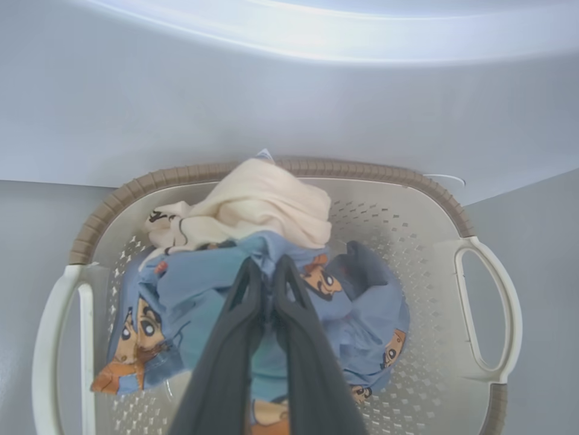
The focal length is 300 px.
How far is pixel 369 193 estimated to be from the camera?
25.0 cm

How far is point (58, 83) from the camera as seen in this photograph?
0.118 metres

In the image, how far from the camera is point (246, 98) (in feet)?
0.452

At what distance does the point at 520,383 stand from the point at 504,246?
184mm

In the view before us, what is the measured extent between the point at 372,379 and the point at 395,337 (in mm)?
45

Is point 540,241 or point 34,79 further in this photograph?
point 540,241

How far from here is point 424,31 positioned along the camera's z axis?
11.8 centimetres

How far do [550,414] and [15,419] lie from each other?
2.031 feet

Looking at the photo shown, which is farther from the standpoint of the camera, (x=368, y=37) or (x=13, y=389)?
(x=13, y=389)

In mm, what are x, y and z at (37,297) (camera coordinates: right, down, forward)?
(-221, 71, 245)

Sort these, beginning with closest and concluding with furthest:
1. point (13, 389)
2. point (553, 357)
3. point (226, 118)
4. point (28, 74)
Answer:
point (28, 74)
point (226, 118)
point (13, 389)
point (553, 357)

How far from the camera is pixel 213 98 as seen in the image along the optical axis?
137 millimetres

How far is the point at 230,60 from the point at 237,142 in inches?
2.80

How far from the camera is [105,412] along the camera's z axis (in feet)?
0.538

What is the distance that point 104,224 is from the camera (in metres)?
0.159

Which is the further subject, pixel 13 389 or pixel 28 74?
pixel 13 389

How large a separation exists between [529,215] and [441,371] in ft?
1.175

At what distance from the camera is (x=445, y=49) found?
0.122 meters

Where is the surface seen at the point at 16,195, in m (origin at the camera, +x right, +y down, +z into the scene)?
(-0.251, -0.020, 0.254)

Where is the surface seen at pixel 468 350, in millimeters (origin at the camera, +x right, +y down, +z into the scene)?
(141, 105, 239)

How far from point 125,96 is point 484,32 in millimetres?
156

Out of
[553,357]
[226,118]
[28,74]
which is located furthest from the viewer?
[553,357]

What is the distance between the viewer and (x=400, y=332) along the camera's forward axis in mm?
268
